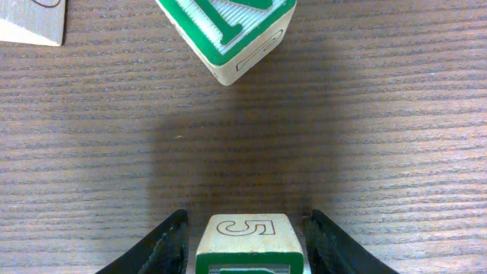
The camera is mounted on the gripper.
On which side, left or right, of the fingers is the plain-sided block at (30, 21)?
left
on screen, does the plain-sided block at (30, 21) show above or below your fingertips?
above
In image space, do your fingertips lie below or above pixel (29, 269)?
above
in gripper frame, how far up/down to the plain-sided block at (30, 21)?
up: 7.1 cm
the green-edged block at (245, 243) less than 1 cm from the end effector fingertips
no
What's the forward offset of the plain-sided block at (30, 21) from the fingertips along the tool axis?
1.8 cm
